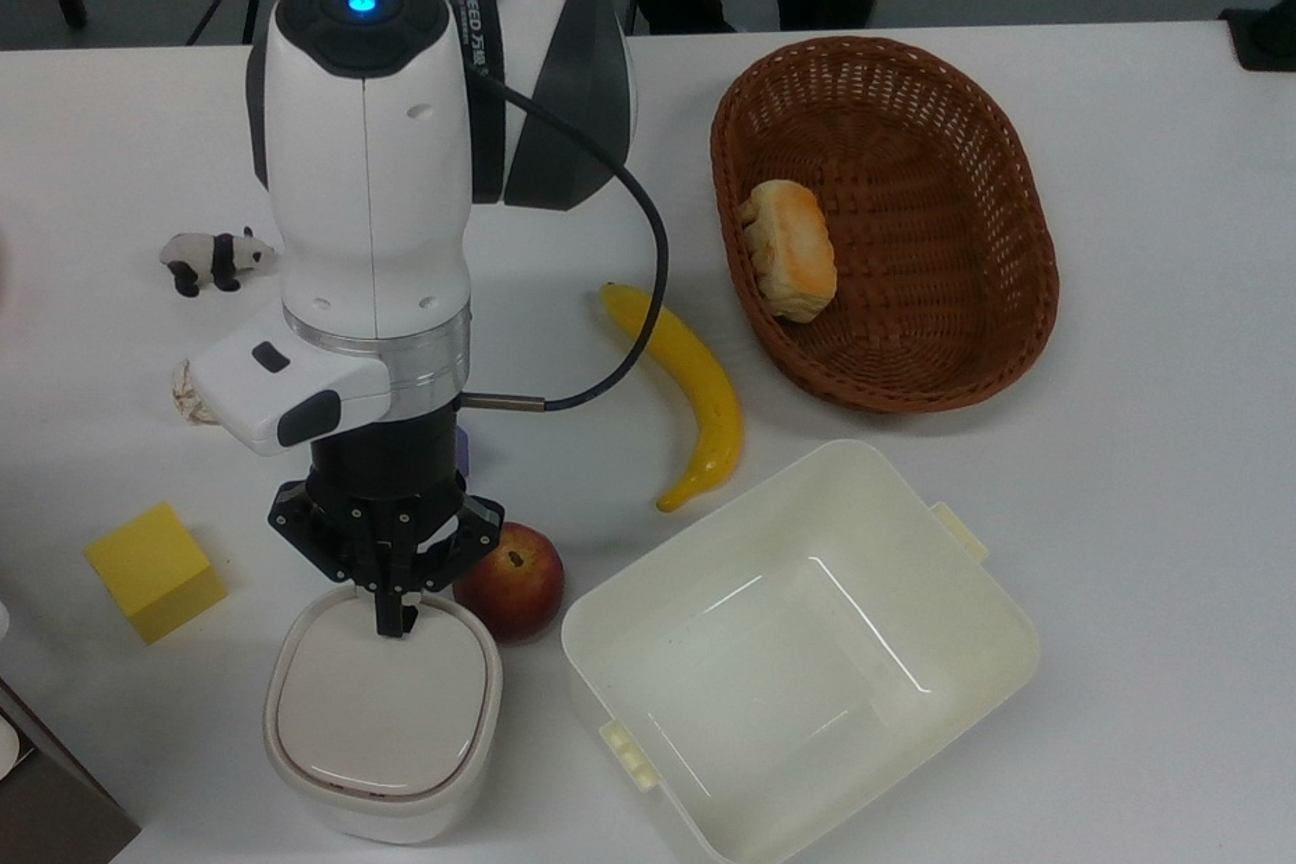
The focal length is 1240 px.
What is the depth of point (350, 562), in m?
0.689
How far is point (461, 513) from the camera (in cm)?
65.7
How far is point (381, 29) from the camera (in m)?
0.476
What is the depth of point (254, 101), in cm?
55.1
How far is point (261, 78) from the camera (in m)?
0.553
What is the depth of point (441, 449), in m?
0.610
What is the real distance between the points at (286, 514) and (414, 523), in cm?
7.2
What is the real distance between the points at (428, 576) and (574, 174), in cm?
23.0
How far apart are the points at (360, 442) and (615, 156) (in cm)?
18.4
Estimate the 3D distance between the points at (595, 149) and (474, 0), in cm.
8.8
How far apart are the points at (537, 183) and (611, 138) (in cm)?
4.0
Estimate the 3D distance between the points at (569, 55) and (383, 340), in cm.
15.7
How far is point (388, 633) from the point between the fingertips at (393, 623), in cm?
1.1
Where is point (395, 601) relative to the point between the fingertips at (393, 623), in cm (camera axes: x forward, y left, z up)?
-3.0, -0.4, 1.5
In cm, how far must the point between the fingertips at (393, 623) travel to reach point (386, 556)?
4.8
